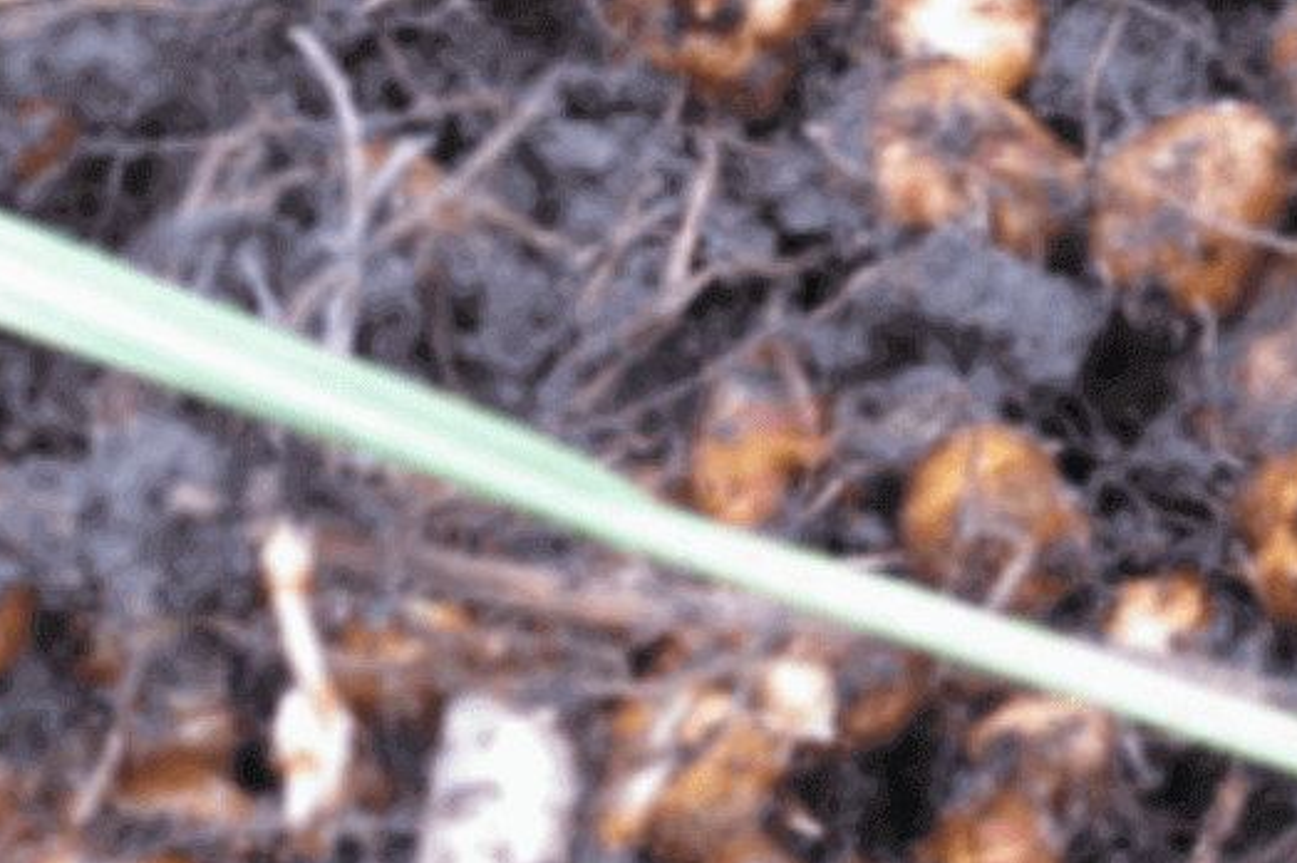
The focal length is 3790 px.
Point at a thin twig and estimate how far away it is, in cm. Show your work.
Position in the image: (350, 202)
Endpoints: (316, 35), (348, 353)
Apparent span = √((348 − 316)² + (353 − 35)²) = 320 px
Physical span ≈ 1.8 cm
Distance = focal length × physical span ÷ apparent span = 3790 × 1.8 ÷ 320 = 21.3 cm
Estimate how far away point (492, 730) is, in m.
0.212
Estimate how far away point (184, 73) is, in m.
0.226
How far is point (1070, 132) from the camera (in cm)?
23.5
